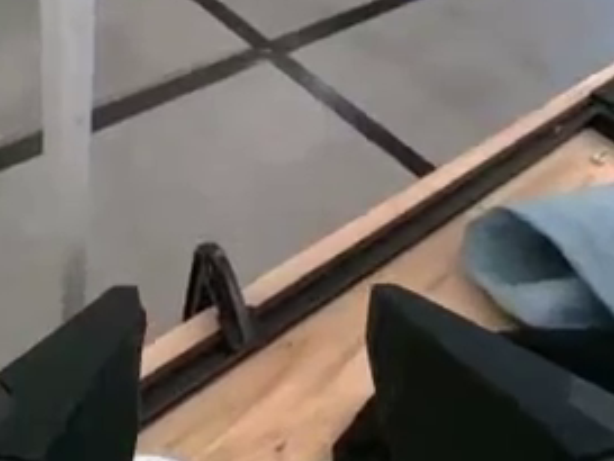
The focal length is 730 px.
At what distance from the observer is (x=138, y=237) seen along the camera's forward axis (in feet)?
5.411

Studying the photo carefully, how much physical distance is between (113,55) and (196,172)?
21.92 inches

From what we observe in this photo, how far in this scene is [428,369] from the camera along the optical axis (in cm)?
9.0

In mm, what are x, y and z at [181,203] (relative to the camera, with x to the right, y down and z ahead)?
(-309, -66, 1754)

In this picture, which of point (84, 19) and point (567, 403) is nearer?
point (567, 403)

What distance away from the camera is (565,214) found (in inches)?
20.76

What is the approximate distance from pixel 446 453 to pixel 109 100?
2.008 m

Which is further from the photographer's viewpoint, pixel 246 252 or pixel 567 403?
pixel 246 252

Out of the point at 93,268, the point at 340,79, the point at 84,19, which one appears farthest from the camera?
the point at 340,79

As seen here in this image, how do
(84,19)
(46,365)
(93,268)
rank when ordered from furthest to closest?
(93,268) > (84,19) > (46,365)

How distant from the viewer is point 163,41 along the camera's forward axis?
2.226m

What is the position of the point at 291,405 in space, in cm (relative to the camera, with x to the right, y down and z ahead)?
(-1.1, 10.7, 45.6)

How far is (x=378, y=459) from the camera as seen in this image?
43.3 centimetres

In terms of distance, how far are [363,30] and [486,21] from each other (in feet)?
1.728

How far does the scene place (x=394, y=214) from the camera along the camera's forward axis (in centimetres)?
57.7

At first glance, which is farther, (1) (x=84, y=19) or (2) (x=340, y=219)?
(2) (x=340, y=219)

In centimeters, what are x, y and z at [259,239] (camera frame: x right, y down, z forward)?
(-11.6, 2.0, 173.4)

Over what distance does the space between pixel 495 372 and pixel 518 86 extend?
2.553 m

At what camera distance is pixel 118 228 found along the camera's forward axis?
1657 mm

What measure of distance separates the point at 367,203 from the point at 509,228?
4.492 ft

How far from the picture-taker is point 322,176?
1951mm

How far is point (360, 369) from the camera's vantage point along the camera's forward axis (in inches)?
19.19

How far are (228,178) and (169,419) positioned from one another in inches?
57.29
